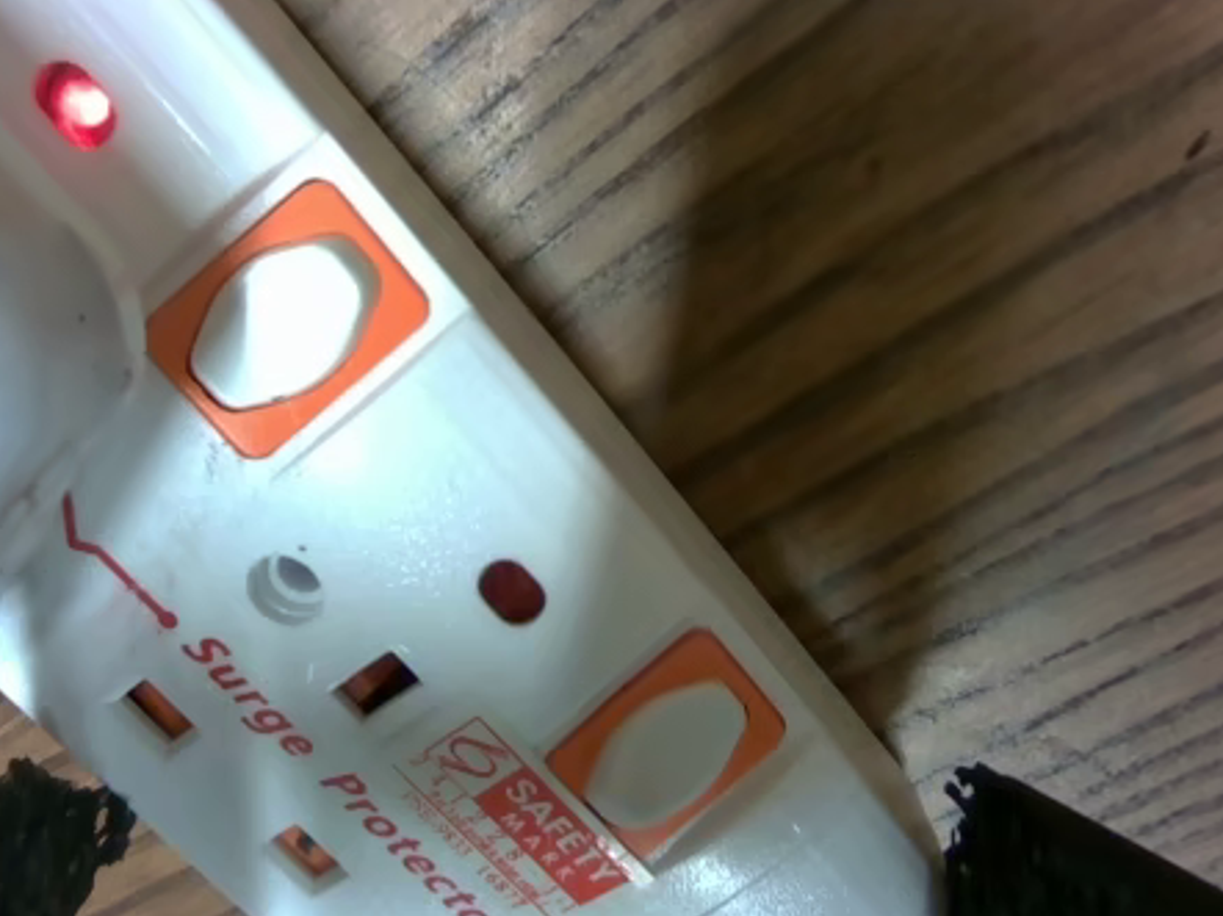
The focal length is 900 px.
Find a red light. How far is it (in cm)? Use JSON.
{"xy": [76, 103], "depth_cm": 7.1}
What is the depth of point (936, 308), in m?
0.092
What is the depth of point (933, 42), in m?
0.083
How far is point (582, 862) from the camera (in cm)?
9.1
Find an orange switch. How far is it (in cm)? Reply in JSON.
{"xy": [684, 729], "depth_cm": 8.8}
